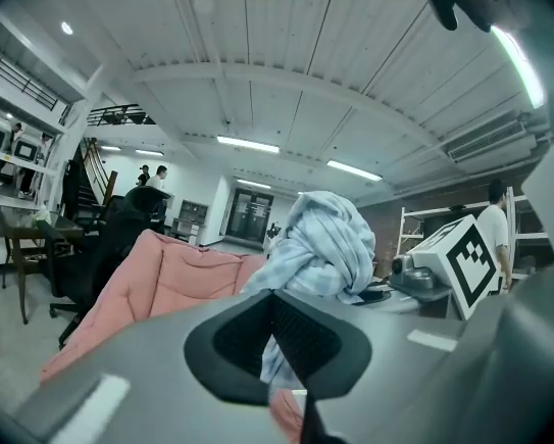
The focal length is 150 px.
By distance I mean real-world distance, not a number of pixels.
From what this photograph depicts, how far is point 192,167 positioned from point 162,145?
1.323m

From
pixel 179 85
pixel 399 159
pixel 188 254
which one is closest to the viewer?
pixel 188 254

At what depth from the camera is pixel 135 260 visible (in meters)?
0.474

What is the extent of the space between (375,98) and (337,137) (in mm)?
1090

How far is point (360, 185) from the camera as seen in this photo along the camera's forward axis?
409.1cm

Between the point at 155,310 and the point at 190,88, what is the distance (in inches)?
120.81

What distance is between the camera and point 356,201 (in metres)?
4.906

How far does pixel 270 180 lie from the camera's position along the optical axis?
4.674 meters

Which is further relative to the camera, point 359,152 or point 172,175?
point 172,175

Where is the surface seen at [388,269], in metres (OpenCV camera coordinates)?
(2.794, 1.219, 3.353)

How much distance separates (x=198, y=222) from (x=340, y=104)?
4.331m

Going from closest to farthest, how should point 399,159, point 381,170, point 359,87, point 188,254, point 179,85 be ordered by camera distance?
point 188,254, point 359,87, point 179,85, point 399,159, point 381,170

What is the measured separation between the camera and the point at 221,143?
3.404 meters

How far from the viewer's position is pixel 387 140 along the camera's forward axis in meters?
2.222

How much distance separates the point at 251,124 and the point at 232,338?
334.1cm

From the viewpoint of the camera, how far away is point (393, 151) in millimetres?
2449

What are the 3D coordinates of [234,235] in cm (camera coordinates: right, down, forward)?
(-135.4, 42.6, 475.8)

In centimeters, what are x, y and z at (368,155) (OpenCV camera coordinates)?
(195.7, -138.9, 285.2)

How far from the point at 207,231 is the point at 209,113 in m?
3.012

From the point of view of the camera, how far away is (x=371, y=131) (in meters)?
2.152

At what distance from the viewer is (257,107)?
2.226 meters

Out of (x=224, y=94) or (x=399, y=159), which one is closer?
(x=224, y=94)

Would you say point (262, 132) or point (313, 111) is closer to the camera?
point (313, 111)
